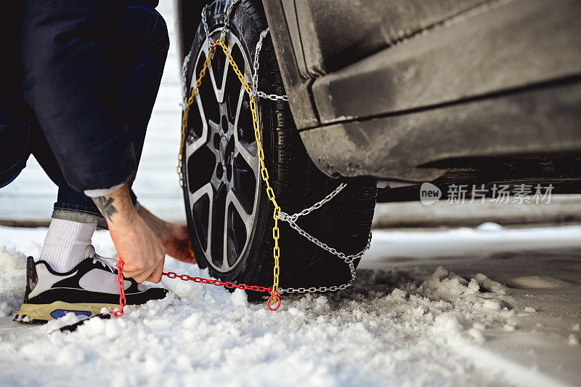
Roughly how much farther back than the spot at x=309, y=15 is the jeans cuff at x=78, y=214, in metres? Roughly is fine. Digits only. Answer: 0.2
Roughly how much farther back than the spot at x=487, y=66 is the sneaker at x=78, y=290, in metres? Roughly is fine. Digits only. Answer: 0.4
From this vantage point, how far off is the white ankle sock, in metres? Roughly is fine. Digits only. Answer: 1.3
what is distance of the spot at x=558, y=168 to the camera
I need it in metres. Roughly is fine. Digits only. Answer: 1.3
